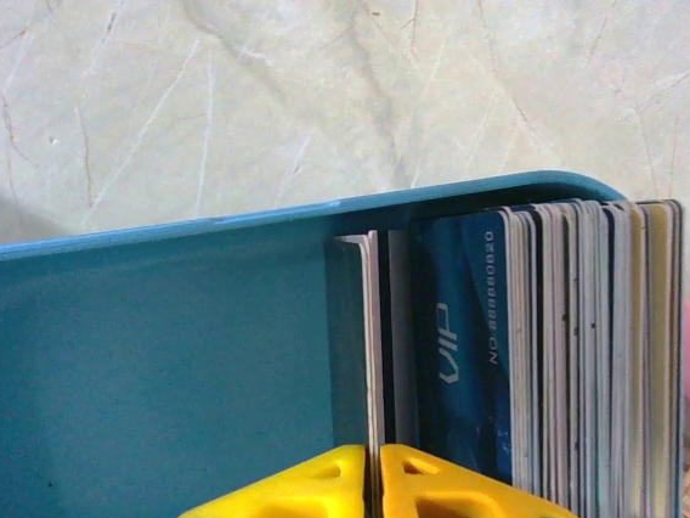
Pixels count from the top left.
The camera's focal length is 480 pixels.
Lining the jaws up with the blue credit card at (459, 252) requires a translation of 1.9 cm right and 3.5 cm up.
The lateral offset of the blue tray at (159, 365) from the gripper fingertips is 5.8 cm left.
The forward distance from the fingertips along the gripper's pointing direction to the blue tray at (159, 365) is 4.0 cm.
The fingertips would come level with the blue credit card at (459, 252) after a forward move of 2.9 cm.
